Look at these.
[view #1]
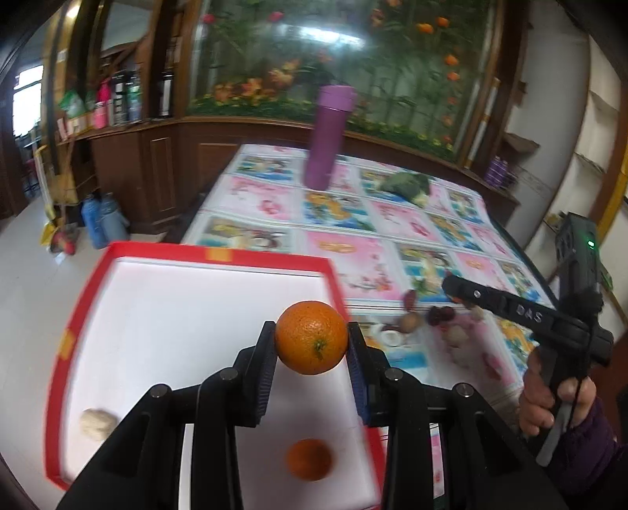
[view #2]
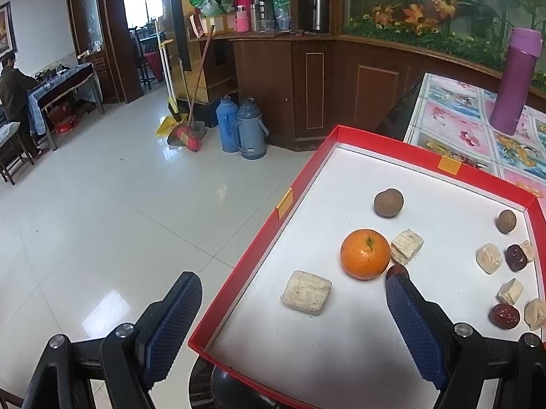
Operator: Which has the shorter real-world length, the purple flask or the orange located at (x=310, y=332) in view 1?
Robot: the orange
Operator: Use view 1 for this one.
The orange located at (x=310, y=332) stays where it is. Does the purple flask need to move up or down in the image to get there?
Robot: down
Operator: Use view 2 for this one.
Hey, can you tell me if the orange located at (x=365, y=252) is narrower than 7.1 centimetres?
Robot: yes
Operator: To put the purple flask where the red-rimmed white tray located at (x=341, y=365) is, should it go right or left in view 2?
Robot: left
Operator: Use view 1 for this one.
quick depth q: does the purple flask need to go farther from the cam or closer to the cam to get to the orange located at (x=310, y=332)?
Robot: closer
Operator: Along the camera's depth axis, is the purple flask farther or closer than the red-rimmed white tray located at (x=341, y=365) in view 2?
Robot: farther
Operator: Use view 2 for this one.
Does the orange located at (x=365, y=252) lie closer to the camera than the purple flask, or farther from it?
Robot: closer
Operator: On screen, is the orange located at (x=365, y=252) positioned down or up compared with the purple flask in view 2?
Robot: down
